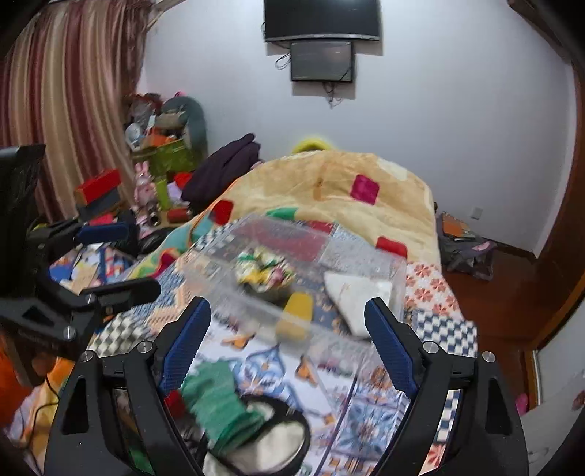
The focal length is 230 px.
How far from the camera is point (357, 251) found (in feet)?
1.04

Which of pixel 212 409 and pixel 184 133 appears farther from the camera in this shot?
pixel 184 133

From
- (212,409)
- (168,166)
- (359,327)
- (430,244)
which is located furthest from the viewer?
(168,166)

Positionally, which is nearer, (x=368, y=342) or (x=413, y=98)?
(x=368, y=342)

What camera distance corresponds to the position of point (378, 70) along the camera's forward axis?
988mm

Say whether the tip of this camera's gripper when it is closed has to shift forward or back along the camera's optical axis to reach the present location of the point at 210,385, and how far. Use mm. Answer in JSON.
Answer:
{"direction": "forward", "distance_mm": 49}

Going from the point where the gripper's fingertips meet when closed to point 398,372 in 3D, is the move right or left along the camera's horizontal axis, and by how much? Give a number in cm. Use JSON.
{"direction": "right", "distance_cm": 4.3}

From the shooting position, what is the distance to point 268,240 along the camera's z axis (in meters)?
0.39

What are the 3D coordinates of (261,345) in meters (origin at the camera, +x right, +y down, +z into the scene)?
(-0.030, 0.127, 0.258)

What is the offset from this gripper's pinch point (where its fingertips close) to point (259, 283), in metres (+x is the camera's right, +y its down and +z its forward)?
(-0.031, 0.010, 0.127)

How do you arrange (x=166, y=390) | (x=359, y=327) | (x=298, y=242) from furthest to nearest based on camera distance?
(x=298, y=242) → (x=359, y=327) → (x=166, y=390)

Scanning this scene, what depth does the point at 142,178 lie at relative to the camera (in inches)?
37.94

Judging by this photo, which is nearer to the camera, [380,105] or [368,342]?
[368,342]

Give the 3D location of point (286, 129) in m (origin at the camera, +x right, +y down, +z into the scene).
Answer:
(0.002, -0.790, 1.441)

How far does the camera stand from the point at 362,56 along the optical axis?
0.96 metres

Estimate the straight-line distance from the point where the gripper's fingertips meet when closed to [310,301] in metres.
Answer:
0.16

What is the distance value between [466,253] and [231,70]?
1969 millimetres

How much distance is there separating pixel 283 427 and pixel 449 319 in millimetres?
296

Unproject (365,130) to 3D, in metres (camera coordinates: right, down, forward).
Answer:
(0.511, -0.721, 1.256)

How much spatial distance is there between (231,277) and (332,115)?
4.415 ft

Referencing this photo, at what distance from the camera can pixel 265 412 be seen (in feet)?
0.56

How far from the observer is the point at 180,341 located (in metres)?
0.08

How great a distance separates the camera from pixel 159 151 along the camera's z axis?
132.5 centimetres

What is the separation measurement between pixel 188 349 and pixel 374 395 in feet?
0.74

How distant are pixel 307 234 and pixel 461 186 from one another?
1491 mm

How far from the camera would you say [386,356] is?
84mm

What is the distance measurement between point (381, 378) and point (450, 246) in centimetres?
121.5
